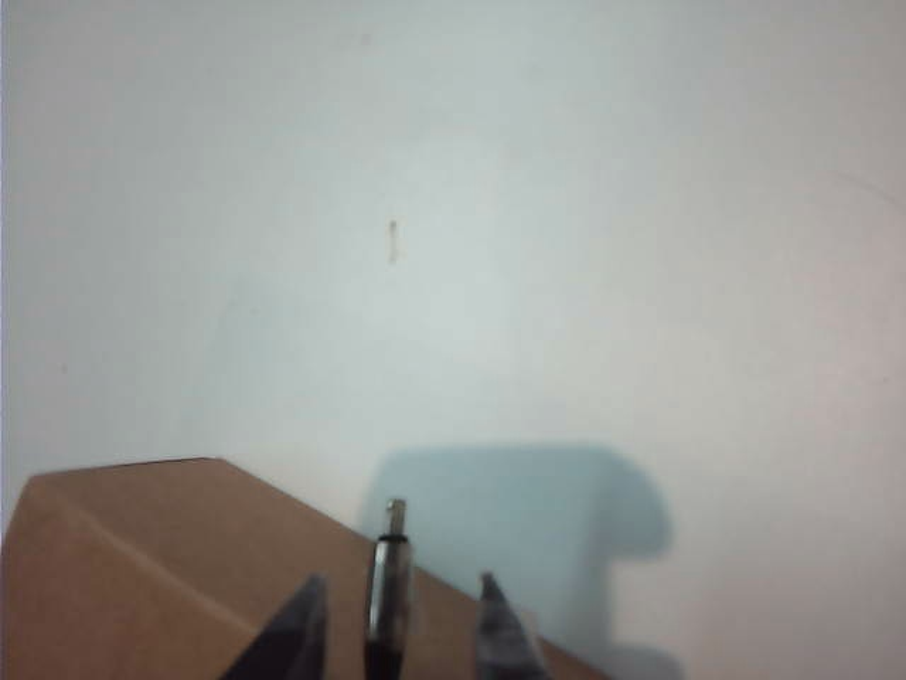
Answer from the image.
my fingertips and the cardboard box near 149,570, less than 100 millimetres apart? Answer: yes
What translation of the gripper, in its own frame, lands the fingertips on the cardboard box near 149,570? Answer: 58 millimetres to the left, 30 millimetres down, 31 millimetres forward
